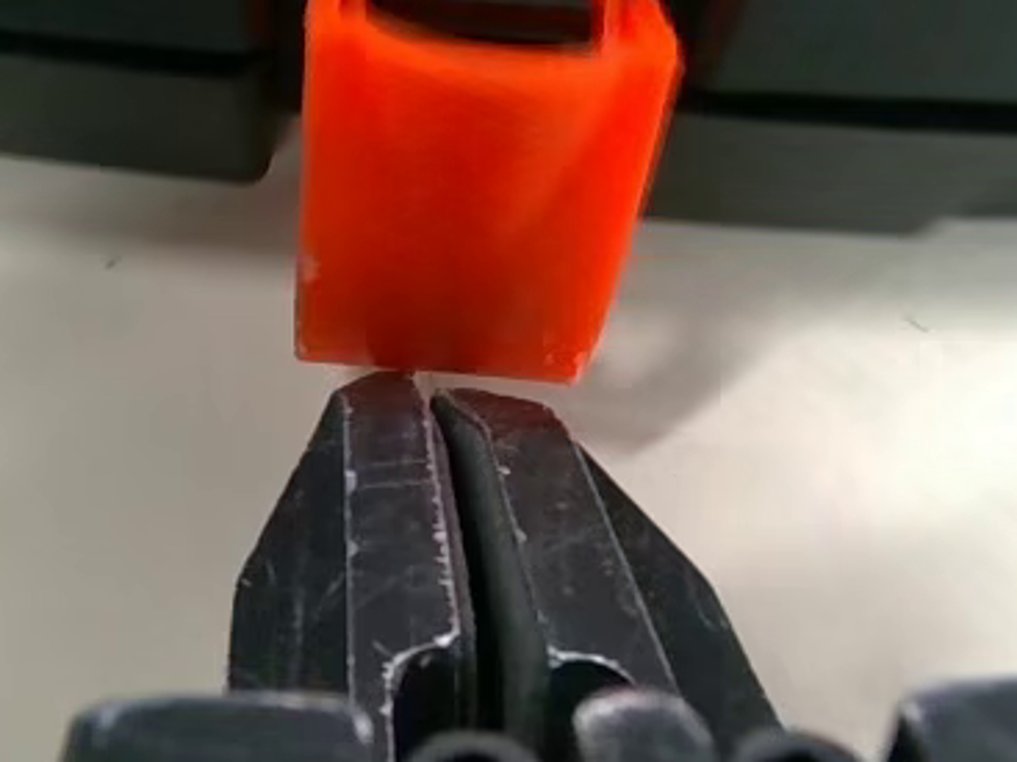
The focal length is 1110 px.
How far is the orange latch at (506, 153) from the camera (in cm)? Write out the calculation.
Real size ≈ 2.8 cm
Endpoints: (302, 135), (658, 167)
Size in pixels = √((658 - 302)² + (167 - 135)²) = 357 px
Depth = focal length · real size / size in pixels = 1110 · 2.8 / 357 = 8.7 cm
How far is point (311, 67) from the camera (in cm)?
8.3
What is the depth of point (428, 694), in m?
0.062
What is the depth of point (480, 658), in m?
0.067
